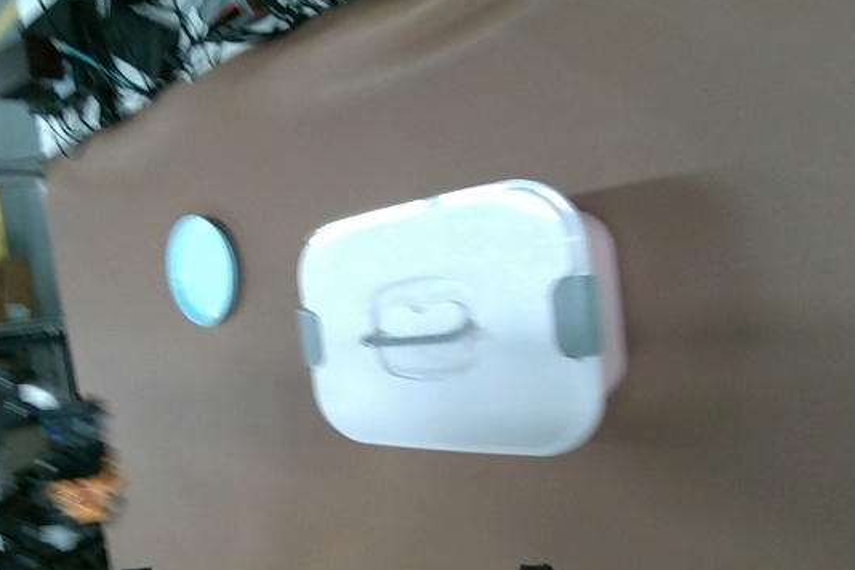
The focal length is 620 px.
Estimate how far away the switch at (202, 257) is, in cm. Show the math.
Real span ≈ 18.6 cm
Opposite edges: (202, 216), (202, 325)
Span in the image = 325 − 216 = 109 px
Distance = focal length × real span ÷ span in the image = 620 × 18.6 ÷ 109 = 105.8 cm
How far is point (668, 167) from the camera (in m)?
0.57
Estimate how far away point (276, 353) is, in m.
0.98
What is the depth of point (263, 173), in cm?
93.3
